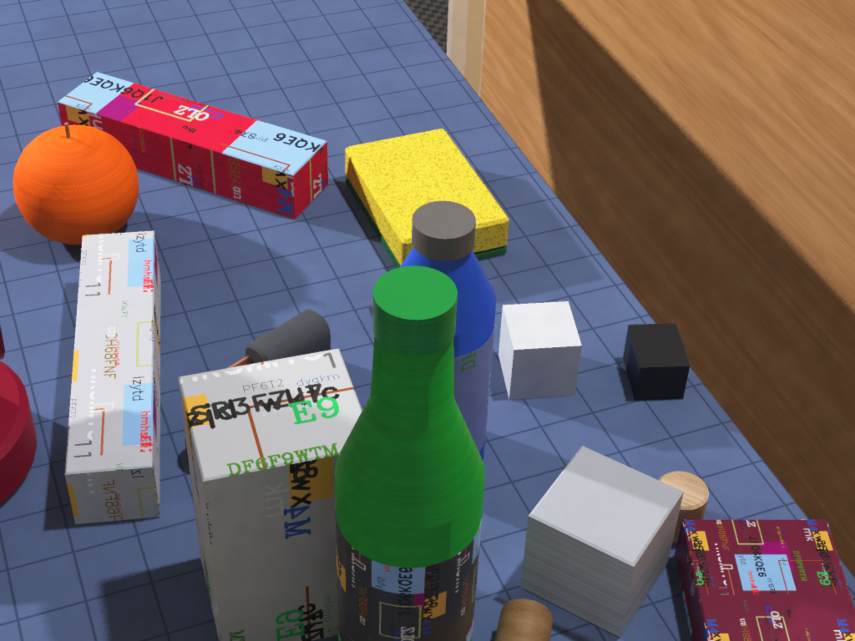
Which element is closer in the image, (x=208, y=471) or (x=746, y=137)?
(x=208, y=471)

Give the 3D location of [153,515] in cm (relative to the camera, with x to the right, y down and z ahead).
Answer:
(-14.1, 10.0, 70.3)

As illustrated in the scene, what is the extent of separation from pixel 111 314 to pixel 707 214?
0.672 m

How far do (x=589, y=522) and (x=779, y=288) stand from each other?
0.601m

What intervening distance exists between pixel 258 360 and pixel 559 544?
21.0 centimetres

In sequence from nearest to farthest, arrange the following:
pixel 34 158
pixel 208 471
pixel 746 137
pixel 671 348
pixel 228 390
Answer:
pixel 208 471
pixel 228 390
pixel 671 348
pixel 34 158
pixel 746 137

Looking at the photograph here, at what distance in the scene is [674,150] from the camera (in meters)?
1.301

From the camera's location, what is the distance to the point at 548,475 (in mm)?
735

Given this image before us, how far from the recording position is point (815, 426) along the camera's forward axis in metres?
1.177

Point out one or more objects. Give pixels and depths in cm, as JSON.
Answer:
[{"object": "cube", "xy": [539, 350], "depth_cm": 75.6}]

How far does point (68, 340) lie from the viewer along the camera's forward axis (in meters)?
0.805

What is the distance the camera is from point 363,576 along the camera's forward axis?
1.810 feet

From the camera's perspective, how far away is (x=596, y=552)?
2.065 feet

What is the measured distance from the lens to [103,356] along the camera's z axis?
73.9 cm

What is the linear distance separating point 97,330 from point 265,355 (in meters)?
0.094

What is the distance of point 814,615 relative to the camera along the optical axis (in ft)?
2.081

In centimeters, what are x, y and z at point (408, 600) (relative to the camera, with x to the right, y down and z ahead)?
(-0.8, 11.3, 55.3)

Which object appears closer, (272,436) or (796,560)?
(272,436)
